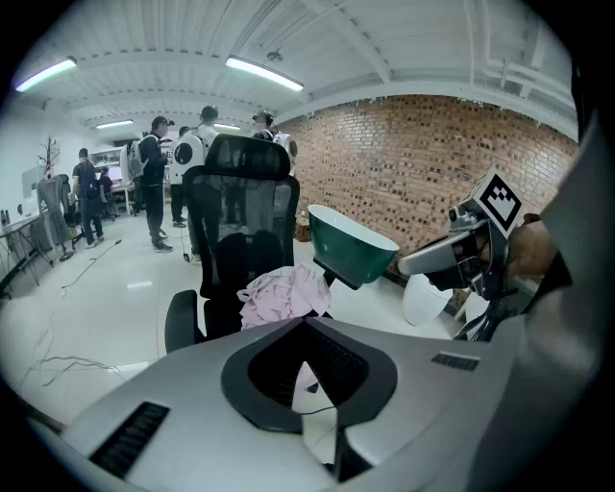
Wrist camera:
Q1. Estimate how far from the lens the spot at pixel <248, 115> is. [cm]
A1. 345 cm.

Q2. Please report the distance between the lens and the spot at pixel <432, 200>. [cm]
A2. 140 cm.

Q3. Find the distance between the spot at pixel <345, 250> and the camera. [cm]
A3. 162 cm.

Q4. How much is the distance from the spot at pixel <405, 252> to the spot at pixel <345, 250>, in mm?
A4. 941 mm.

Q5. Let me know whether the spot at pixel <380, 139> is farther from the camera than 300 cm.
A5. Nope.

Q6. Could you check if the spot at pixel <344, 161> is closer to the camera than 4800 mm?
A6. Yep.

